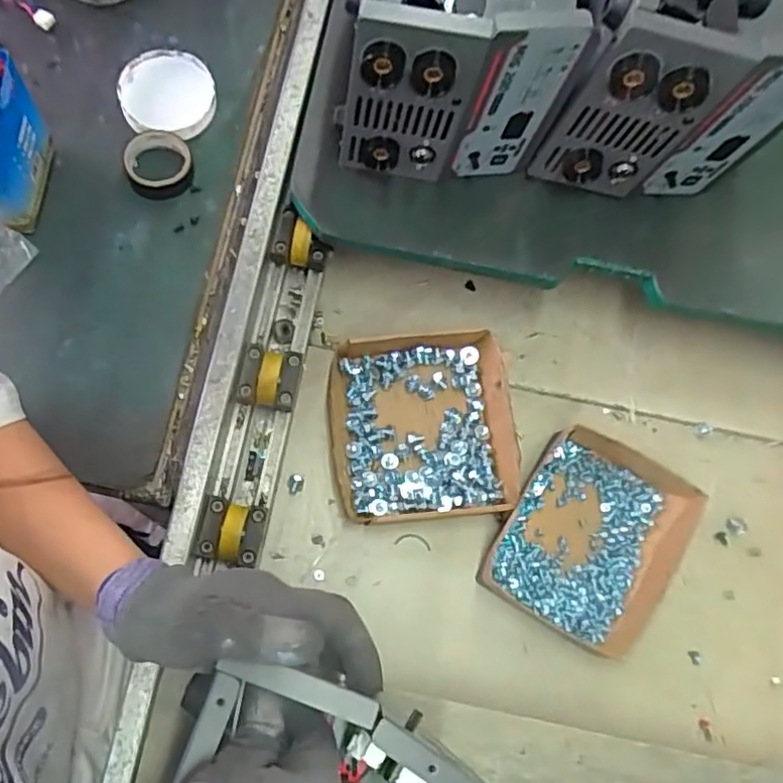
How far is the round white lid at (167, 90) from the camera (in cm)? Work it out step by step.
Edge pixels: (116, 93), (216, 93)
True size ≈ 9.1 cm
Size in pixels = 216 − 116 = 100 px
Focal length ≈ 630 px
Depth = focal length × true size / size in pixels = 630 × 9.1 / 100 = 57.3 cm
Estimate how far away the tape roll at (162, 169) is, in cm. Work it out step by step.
Edge pixels: (122, 164), (193, 164)
True size ≈ 6.3 cm
Size in pixels = 193 − 122 = 71 px
Depth = focal length × true size / size in pixels = 630 × 6.3 / 71 = 55.9 cm
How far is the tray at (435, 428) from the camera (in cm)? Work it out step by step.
Edge pixels: (328, 434), (517, 434)
True size ≈ 17.6 cm
Size in pixels = 517 − 328 = 189 px
Depth = focal length × true size / size in pixels = 630 × 17.6 / 189 = 58.7 cm
